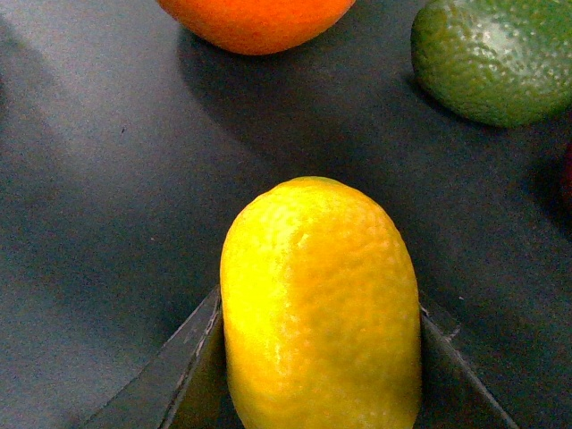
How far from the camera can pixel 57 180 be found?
5.57 inches

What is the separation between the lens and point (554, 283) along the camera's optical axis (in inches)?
5.80

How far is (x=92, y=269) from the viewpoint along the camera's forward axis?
0.131 metres

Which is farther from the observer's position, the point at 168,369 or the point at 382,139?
the point at 382,139

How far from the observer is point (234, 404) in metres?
0.083

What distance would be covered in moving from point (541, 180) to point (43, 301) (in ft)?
0.701

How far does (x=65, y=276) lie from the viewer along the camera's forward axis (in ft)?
0.423

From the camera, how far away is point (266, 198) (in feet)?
0.287

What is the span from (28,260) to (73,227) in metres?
0.019

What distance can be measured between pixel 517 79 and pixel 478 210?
0.054 meters

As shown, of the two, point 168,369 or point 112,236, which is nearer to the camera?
point 168,369

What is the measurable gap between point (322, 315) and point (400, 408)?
2.7cm

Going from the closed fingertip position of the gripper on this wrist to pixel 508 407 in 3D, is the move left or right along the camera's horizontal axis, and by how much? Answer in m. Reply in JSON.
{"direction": "right", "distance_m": 0.030}

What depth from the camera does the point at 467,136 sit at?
0.169 metres

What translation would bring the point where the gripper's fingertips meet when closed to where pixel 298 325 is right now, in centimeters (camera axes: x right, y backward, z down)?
(-0.5, 2.9, -0.1)

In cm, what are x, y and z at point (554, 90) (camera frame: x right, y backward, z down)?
(10.3, -13.5, -4.9)

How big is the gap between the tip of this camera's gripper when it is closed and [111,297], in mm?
77

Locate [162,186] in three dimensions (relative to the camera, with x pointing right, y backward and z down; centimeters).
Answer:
(-5.1, -14.7, -1.4)

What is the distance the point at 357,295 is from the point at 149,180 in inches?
4.20

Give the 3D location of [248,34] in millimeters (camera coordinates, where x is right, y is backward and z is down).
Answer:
(-14, -136, -71)

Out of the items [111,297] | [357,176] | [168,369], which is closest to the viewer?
[168,369]

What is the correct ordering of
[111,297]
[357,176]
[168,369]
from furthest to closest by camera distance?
[357,176] → [111,297] → [168,369]

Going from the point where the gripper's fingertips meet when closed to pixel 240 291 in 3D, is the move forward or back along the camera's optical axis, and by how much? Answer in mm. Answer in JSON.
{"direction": "back", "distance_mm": 21}

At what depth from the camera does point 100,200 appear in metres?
0.141

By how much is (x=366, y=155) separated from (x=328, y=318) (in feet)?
0.346

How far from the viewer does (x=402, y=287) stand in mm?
80

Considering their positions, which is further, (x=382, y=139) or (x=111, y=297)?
(x=382, y=139)
